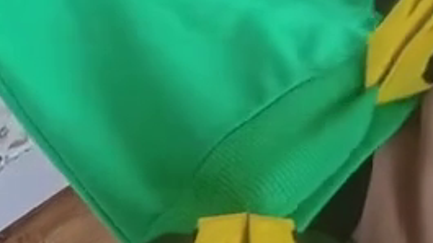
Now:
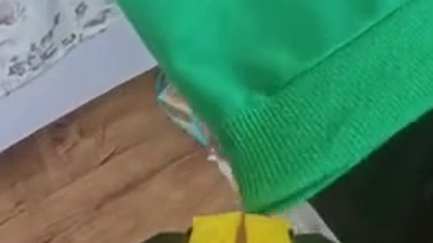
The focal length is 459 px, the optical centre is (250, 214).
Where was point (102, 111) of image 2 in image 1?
[38, 223]
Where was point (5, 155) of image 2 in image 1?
out of view
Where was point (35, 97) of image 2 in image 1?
out of view
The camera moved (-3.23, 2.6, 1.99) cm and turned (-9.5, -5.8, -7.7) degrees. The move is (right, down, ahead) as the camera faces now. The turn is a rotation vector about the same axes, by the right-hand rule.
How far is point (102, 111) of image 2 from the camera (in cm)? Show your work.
Same point in image 1: (38, 223)
Lens distortion: too large to triangulate
Estimated depth ≈ 90.7 cm
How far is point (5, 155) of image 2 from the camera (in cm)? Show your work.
Same point in image 1: out of view, so can't triangulate
Estimated depth ≈ 85.8 cm
